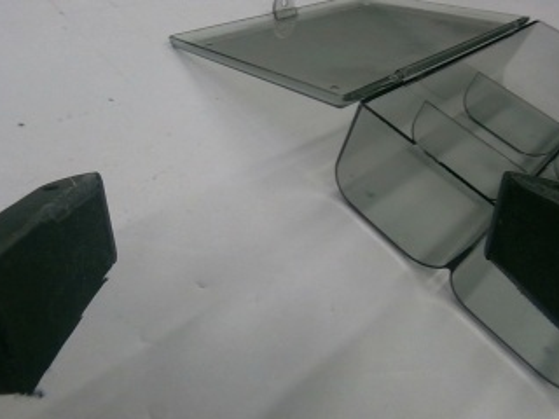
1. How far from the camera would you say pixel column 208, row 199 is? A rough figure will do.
15 cm.
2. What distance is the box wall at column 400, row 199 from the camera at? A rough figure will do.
Roughly 17 cm.
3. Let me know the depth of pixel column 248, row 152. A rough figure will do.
It's about 17 cm away.
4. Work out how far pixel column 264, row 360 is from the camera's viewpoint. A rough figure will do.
12 cm or so.
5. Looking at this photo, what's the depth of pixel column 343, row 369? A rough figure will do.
12 cm or so.
